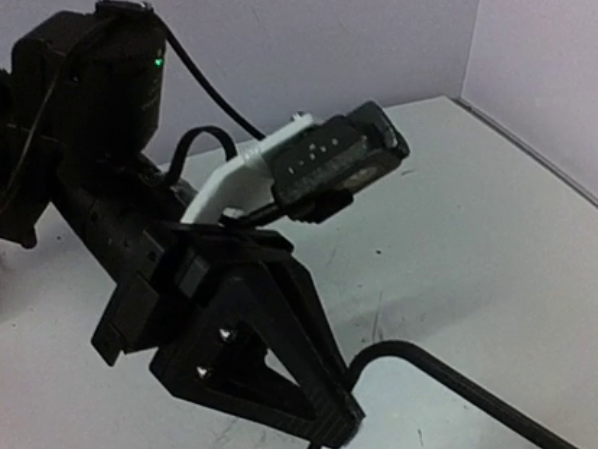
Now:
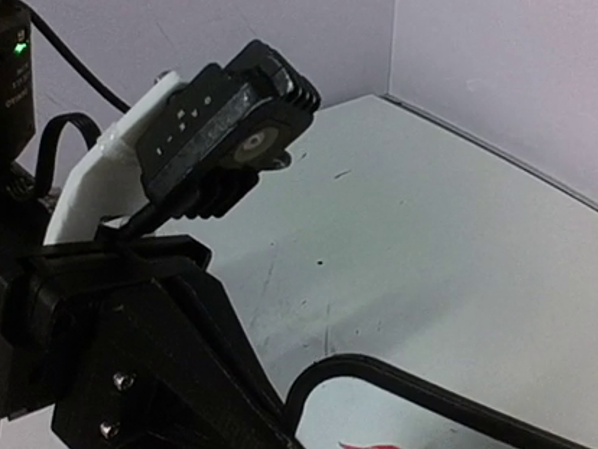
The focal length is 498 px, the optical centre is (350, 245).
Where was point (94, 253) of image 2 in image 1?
[216, 235]
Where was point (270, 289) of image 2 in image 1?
[331, 269]
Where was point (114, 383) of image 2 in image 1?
[221, 335]
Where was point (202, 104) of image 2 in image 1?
[330, 144]
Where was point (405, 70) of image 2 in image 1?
[477, 77]
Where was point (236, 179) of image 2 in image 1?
[339, 199]
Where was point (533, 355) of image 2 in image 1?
[553, 363]
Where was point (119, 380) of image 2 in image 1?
[225, 334]
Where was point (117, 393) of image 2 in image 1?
[221, 344]
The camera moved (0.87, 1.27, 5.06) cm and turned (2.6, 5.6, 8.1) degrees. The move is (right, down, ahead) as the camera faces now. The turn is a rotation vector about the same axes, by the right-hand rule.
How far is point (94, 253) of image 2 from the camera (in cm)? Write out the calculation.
Same point in image 1: (216, 235)
Lens distortion: too large to triangulate
Depth by eye ≈ 14.7 cm
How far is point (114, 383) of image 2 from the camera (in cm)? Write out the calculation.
Same point in image 1: (221, 335)
Lens distortion: too large to triangulate
Depth by eye ≈ 13.5 cm
